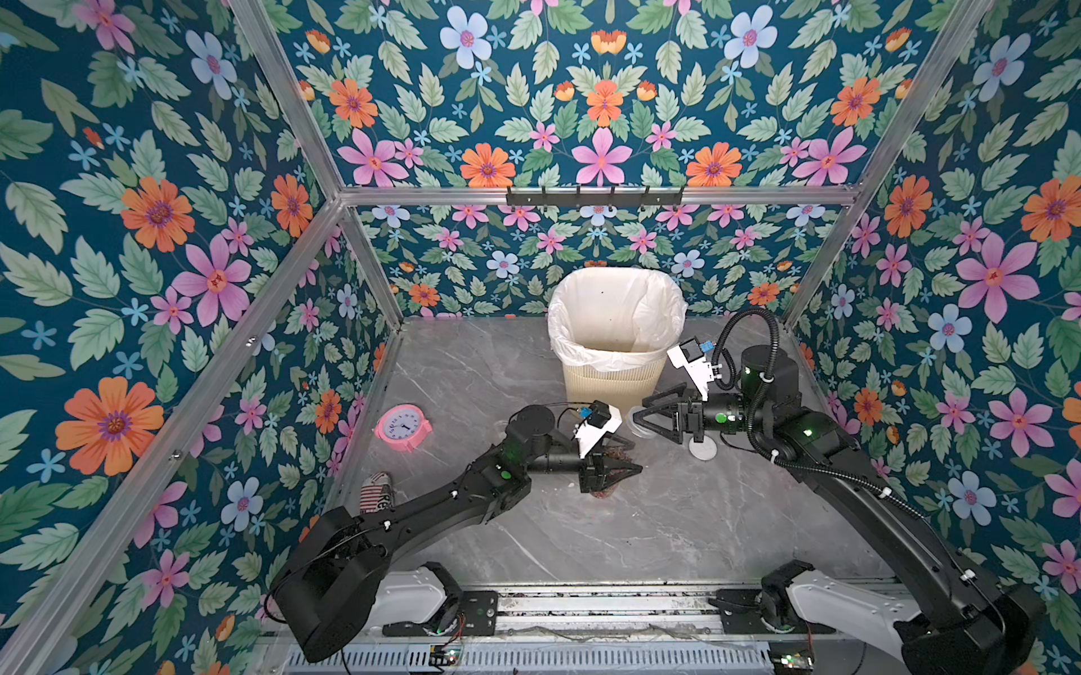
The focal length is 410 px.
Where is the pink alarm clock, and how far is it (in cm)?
(402, 427), 97.3 cm
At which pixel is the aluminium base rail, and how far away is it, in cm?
(539, 629), 73.6 cm
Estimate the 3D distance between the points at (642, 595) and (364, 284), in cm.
100.3
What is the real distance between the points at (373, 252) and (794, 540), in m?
1.19
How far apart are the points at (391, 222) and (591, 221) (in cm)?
49.2
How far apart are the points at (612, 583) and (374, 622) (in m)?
0.45
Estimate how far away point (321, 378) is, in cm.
92.2
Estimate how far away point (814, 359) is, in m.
1.16
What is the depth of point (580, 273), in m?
0.91
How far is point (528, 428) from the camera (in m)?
0.59
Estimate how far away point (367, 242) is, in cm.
105.2
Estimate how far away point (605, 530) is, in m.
0.86
